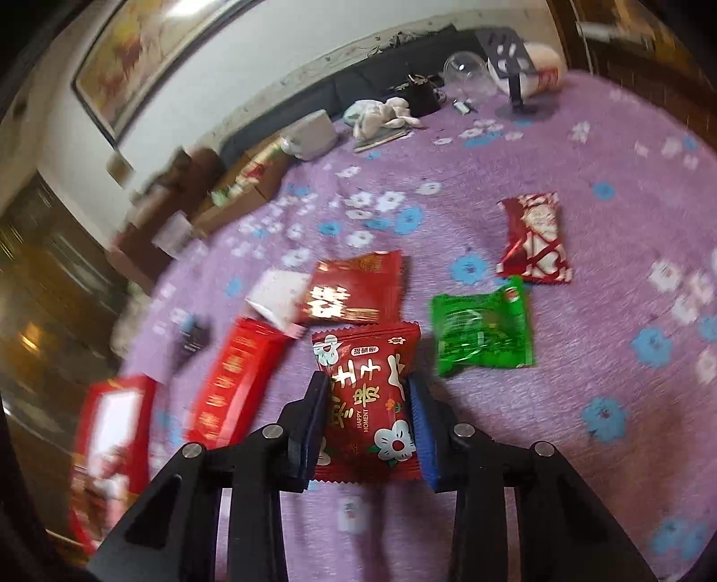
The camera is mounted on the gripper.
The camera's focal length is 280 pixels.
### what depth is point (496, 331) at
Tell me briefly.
The depth is 115 mm.

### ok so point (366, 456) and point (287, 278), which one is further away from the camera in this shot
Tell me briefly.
Point (287, 278), by depth.

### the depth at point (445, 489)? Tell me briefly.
Roughly 60 mm.

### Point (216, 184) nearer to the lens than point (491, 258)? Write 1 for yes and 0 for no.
0

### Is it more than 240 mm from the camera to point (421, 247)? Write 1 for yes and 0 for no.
0

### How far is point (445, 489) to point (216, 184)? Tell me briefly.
That's roughly 1806 mm.

